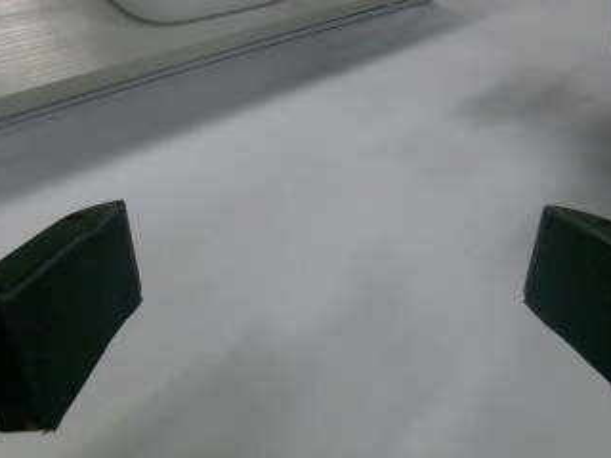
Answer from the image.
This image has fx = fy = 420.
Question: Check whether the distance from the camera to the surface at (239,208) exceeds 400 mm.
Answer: no

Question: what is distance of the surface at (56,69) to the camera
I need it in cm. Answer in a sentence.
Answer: The surface at (56,69) has a depth from the camera of 18.8 cm.

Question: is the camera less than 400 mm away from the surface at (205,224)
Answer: yes

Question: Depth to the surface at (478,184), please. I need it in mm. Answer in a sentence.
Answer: In this image, the depth of the surface at (478,184) is roughly 208 mm.

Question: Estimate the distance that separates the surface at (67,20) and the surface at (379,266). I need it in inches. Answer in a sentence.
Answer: A straight line from the surface at (67,20) to the surface at (379,266) would be 8.1 in long.

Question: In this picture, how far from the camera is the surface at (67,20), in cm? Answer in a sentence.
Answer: From the viewpoint of this photo, the surface at (67,20) is 21.6 cm away.

